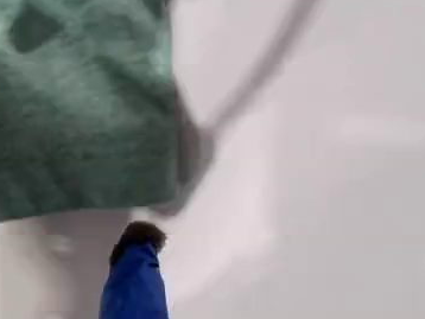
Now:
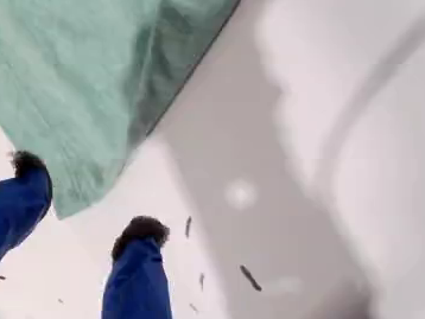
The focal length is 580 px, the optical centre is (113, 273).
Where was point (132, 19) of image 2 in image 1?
out of view
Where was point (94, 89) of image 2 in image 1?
out of view
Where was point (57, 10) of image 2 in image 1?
out of view
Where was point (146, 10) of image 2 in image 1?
out of view
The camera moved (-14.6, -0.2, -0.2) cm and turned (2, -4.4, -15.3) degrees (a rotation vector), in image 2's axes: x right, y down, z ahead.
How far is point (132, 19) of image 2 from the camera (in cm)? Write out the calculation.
In image 1: out of view, so can't triangulate
Depth ≈ 25.3 cm
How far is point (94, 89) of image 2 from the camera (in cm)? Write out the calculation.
In image 1: out of view, so can't triangulate
Depth ≈ 27.4 cm
